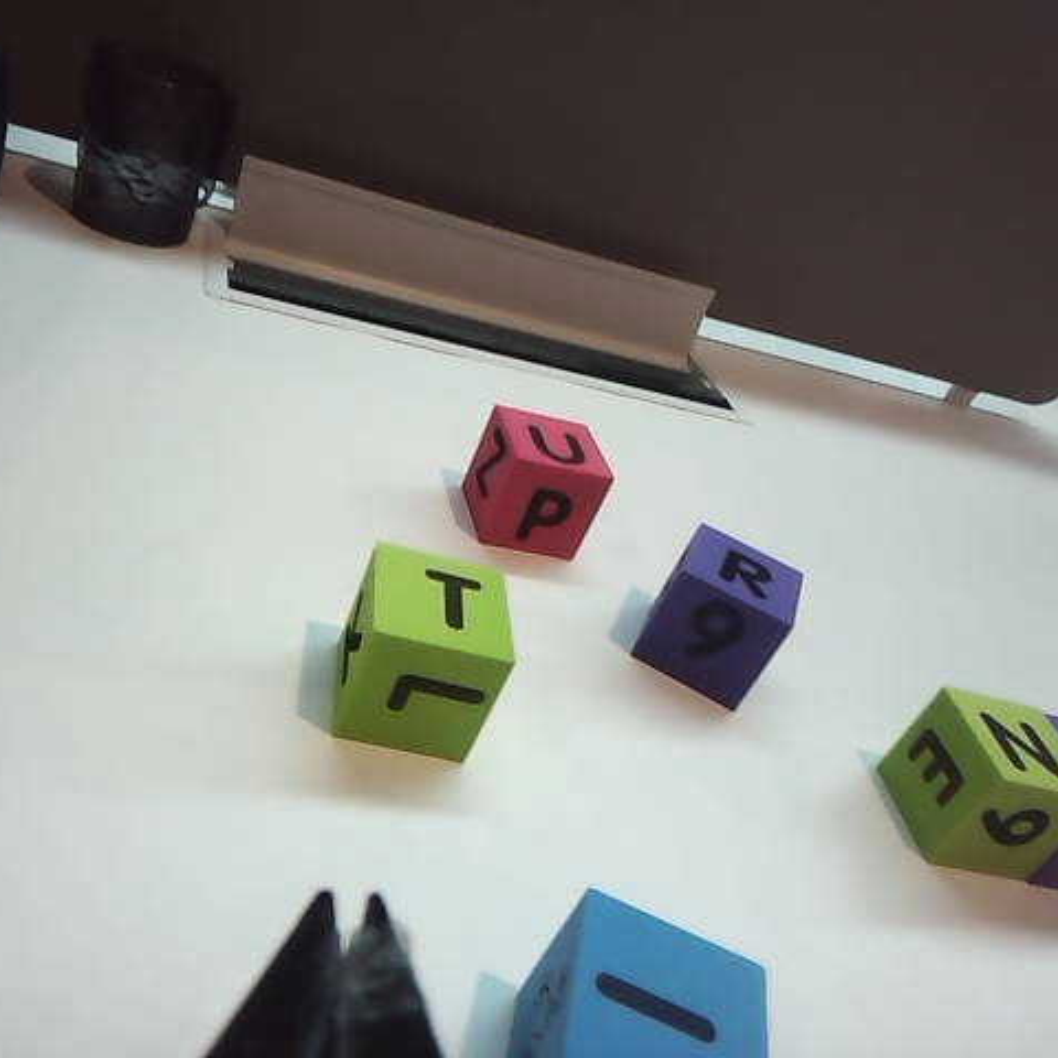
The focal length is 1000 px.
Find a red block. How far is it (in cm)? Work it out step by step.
Position in the image: (541, 474)
Opposite edges: (470, 468), (603, 499)
Span in the image = sqrt((603 - 470)^2 + (499 - 468)^2) = 137 px
True span: about 6.9 cm
Depth = focal length * true span / span in the image = 1000 * 6.9 / 137 = 50.4 cm
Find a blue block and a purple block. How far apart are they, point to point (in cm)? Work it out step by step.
Blue block: at (624, 986), depth: about 24.4 cm
Purple block: at (726, 607), depth: about 41.8 cm
Offset in the image plane: about 10.8 cm
Depth offset = 41.8 - 24.4 = 17.4 cm
Distance = sqrt(offset in the image plane^2 + depth offset^2) = sqrt(10.8^2 + 17.4^2) = 20.5 cm
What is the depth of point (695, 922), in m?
0.33
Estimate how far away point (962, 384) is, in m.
0.93
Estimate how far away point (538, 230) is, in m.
0.76
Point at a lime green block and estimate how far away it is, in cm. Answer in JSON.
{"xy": [428, 640], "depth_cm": 32.4}
